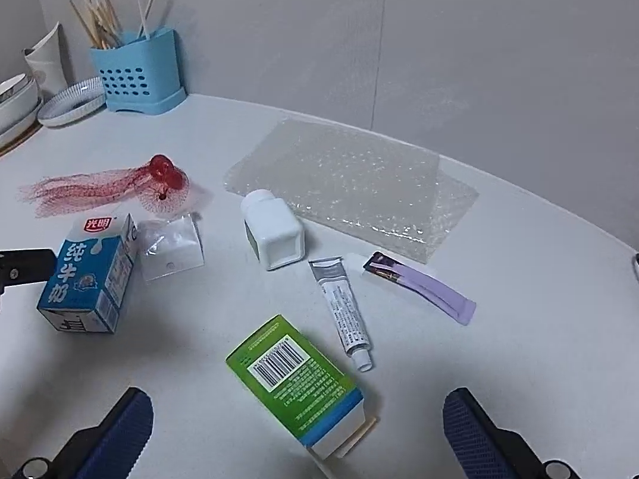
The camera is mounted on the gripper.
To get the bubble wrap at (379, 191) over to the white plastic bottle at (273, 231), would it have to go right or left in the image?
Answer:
left
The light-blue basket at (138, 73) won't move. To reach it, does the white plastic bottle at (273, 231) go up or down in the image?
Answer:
up
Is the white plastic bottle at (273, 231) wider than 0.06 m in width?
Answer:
nope
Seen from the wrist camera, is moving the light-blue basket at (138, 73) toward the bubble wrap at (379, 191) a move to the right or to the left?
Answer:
right
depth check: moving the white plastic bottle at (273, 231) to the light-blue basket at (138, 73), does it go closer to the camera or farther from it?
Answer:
farther
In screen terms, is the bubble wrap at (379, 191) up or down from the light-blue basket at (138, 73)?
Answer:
down
